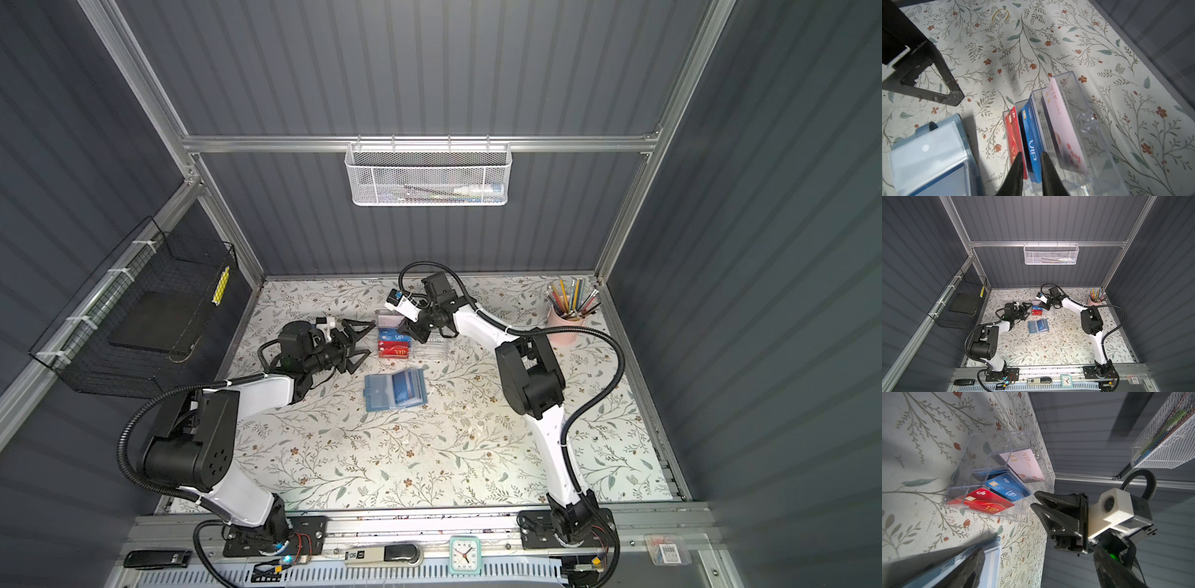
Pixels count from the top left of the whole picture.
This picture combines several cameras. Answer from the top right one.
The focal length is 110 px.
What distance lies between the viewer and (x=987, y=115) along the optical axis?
0.204 m

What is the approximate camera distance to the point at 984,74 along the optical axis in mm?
239

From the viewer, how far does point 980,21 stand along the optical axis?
1.008 feet

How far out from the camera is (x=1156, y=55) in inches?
10.10

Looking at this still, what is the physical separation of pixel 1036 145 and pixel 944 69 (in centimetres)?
13.5

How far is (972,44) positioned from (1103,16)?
0.370m

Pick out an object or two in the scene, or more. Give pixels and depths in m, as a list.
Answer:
- blue VIP card (1032, 135): 0.133 m
- pink-white card (1061, 129): 0.113 m
- red VIP card (1014, 135): 0.158 m

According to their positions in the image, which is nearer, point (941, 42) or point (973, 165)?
point (973, 165)

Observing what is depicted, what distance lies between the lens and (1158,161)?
17.1 centimetres

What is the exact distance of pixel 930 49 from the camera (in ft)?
0.428

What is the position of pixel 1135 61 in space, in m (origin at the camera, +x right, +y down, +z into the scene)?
(0.229, -0.071, 0.245)

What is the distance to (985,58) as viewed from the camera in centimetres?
25.6

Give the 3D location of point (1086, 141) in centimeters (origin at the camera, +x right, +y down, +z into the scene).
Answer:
(9.1, 7.2, 18.4)

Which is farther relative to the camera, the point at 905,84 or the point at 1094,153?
the point at 1094,153

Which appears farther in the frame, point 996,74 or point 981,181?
point 996,74

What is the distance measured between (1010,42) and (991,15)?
123mm

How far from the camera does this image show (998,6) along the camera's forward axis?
332mm

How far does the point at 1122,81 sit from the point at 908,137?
394 mm
